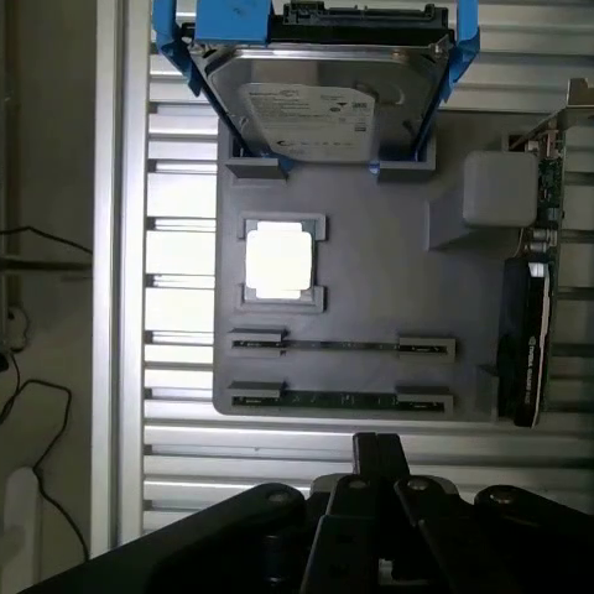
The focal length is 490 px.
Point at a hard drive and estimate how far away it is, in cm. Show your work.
Position in the image: (342, 86)
Edge pixels: (190, 79), (451, 85)
Span in the image = √((451 − 190)² + (85 − 79)²) = 261 px
Physical span ≈ 10.9 cm
Distance = focal length × physical span ÷ span in the image = 490 × 10.9 ÷ 261 = 20.5 cm
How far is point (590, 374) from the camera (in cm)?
33.7
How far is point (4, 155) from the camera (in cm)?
107.7
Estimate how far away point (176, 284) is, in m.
0.34
